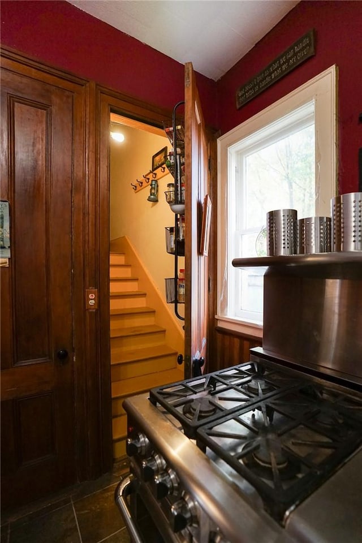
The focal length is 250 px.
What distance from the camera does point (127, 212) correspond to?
12.4 ft

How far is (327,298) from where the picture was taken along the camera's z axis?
40.1 inches

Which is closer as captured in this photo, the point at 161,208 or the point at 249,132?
the point at 249,132

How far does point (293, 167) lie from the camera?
1525 millimetres

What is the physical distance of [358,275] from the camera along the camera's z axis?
35.5 inches

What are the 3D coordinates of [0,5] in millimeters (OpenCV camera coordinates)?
(-910, -1345, 1265)

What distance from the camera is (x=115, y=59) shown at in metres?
1.57

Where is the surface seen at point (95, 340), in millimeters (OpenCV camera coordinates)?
(-521, 418, 1522)

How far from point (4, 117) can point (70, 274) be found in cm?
87

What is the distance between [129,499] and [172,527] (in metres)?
0.45

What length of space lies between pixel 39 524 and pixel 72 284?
1236mm

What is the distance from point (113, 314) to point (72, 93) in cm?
193

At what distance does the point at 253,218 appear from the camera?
5.91ft

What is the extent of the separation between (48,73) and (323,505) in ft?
6.66

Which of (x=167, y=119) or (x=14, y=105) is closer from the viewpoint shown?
(x=14, y=105)

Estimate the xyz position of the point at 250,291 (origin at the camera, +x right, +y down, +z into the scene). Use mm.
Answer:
(500, 141, 1808)

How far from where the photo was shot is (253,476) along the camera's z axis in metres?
0.50

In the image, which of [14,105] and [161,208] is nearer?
[14,105]

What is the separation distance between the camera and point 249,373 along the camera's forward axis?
1078 mm

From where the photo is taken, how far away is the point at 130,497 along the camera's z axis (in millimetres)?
848

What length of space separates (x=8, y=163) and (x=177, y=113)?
1162 mm

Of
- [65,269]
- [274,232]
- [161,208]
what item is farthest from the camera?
[161,208]

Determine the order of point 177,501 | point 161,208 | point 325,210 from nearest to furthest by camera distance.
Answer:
1. point 177,501
2. point 325,210
3. point 161,208
